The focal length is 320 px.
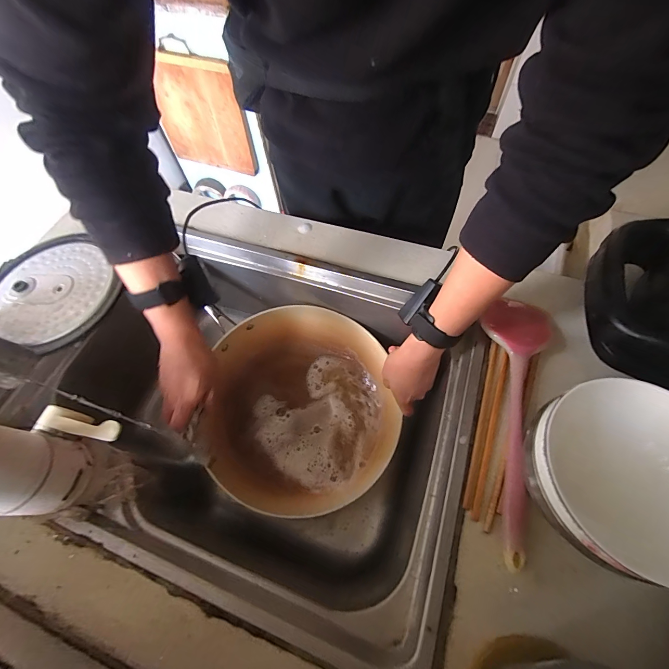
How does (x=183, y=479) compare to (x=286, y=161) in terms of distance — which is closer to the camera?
(x=183, y=479)

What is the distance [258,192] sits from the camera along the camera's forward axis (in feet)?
4.945

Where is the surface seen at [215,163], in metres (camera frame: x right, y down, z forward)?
(-0.522, -0.747, 1.418)

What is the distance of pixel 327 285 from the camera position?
0.514 m

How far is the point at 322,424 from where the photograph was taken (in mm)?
564

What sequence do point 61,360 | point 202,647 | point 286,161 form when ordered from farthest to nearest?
point 286,161 → point 61,360 → point 202,647

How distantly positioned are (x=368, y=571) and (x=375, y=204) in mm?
557

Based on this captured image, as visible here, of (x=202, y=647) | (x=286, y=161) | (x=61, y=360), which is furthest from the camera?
(x=286, y=161)

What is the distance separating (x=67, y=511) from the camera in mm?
341

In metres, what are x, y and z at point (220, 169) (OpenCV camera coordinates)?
(-0.507, -0.733, 1.439)

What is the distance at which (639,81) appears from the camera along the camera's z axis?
0.190 m

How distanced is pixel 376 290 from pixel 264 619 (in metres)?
0.403

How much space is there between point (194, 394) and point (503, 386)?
0.393 meters

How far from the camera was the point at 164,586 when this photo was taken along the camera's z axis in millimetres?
323

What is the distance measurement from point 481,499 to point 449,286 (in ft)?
0.761

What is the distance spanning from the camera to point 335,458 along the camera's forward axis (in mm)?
536

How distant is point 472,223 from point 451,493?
0.924 feet

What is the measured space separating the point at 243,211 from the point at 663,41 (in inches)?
20.61

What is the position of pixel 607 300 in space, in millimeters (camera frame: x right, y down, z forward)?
(298, -37, 353)

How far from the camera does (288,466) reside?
53.3 centimetres

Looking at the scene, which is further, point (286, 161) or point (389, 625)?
point (286, 161)

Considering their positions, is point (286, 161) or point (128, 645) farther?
point (286, 161)

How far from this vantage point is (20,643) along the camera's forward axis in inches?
11.02
